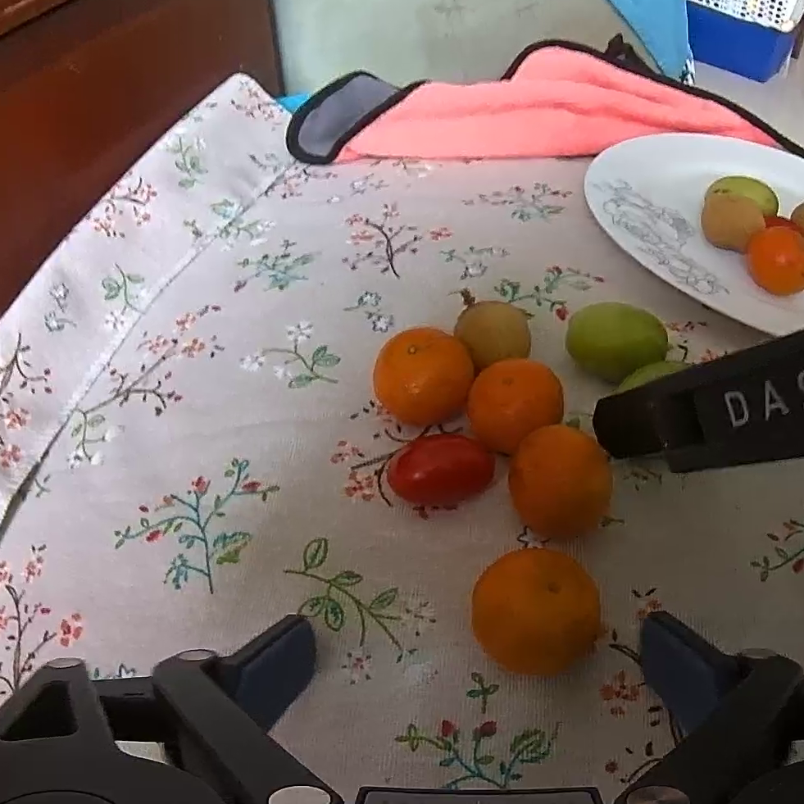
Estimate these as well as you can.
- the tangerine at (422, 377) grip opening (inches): 1.2
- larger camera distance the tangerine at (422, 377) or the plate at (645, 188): plate
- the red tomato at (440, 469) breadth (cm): 2.1
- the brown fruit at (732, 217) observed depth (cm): 24.4
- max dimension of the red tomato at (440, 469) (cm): 3.1
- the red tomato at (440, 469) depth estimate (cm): 17.5
